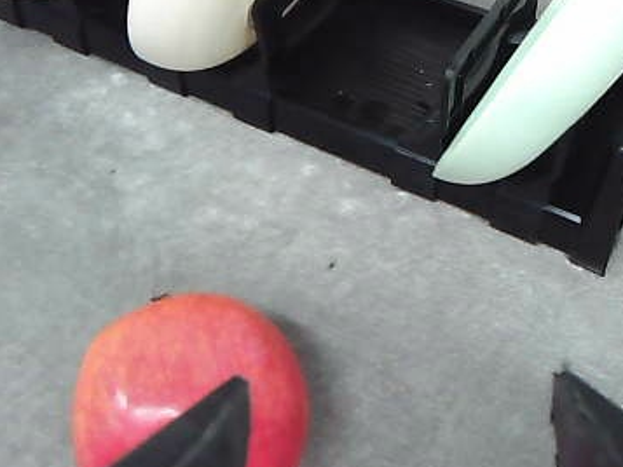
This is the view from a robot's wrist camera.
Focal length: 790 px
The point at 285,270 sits 353 mm from the camera.
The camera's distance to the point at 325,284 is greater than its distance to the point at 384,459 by 48 mm.
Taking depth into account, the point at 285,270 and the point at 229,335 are 94 mm apart.
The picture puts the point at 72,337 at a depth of 348 mm.
